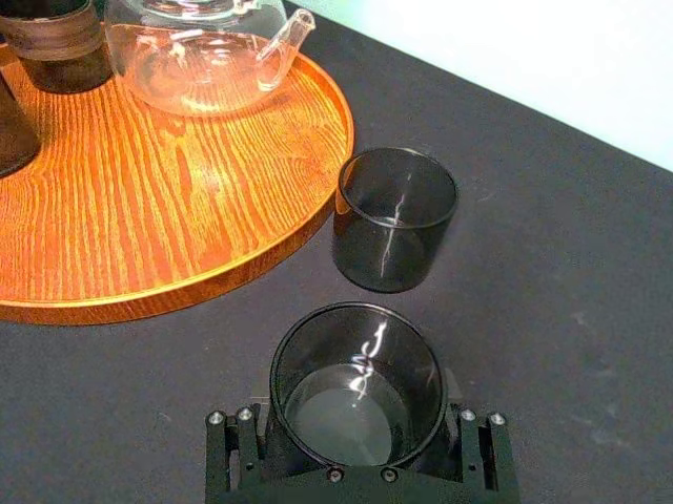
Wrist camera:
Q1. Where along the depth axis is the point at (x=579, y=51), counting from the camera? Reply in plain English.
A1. Looking through the camera, the point at (x=579, y=51) is about 352 millimetres away.

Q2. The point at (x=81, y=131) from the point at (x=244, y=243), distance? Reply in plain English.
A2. The vector from the point at (x=81, y=131) to the point at (x=244, y=243) has a length of 174 millimetres.

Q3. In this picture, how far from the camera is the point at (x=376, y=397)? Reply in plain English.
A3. In this image, the depth of the point at (x=376, y=397) is roughly 188 millimetres.

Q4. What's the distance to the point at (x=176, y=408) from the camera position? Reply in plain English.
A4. In camera coordinates, the point at (x=176, y=408) has a depth of 195 millimetres.

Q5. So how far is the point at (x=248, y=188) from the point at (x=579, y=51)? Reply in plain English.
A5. The distance of the point at (x=248, y=188) from the point at (x=579, y=51) is about 306 millimetres.

